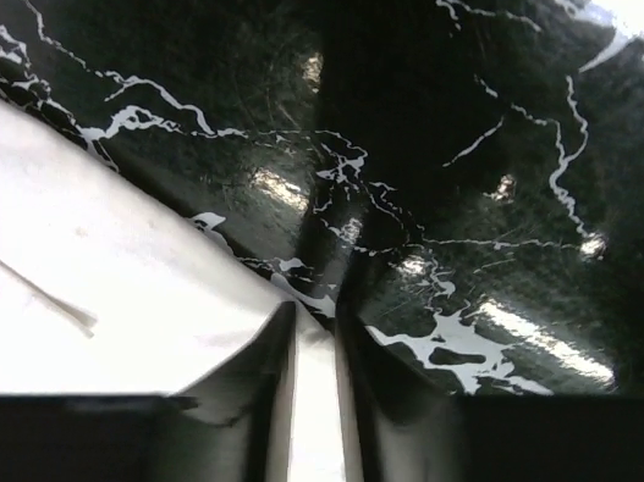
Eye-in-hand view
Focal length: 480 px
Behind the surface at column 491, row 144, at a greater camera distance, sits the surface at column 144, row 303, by 2 inches.
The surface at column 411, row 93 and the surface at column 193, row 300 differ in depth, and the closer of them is the surface at column 411, row 93.
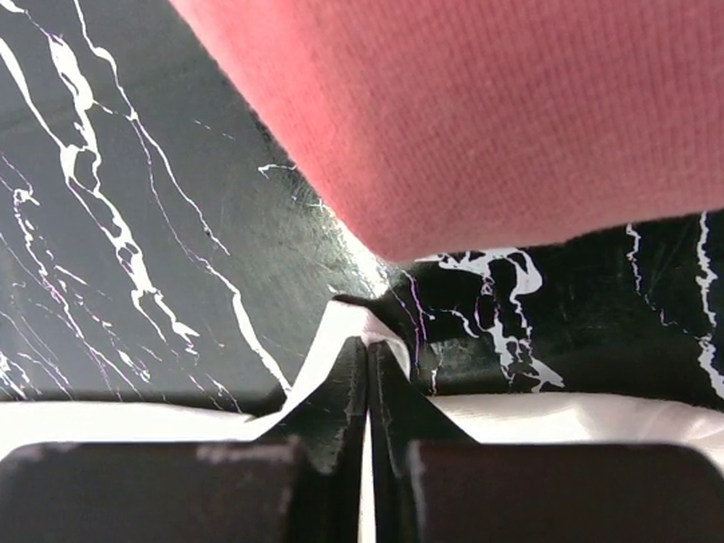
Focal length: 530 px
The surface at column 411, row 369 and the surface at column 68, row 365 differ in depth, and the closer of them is the surface at column 411, row 369.
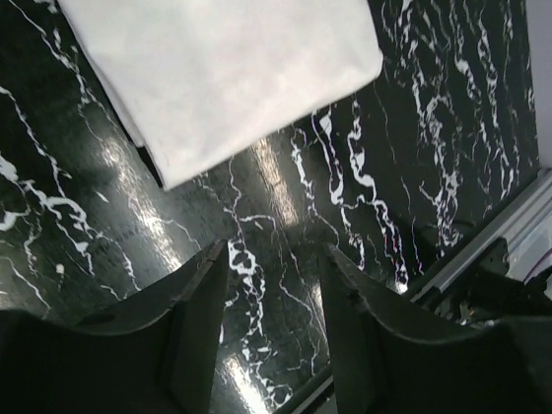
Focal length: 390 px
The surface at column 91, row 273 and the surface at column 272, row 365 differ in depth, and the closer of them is the surface at column 91, row 273.
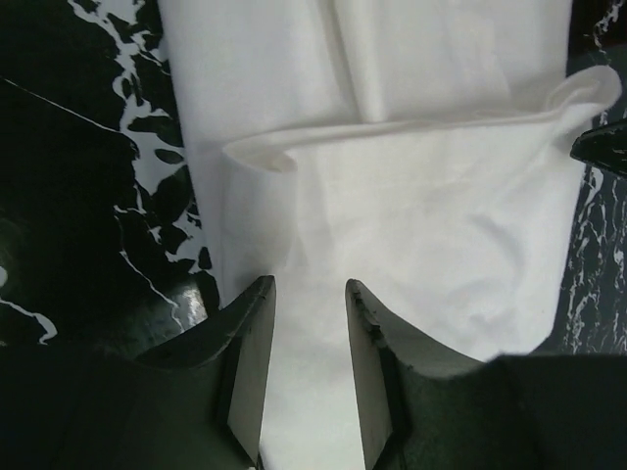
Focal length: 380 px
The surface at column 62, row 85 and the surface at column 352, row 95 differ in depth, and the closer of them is the surface at column 62, row 85.
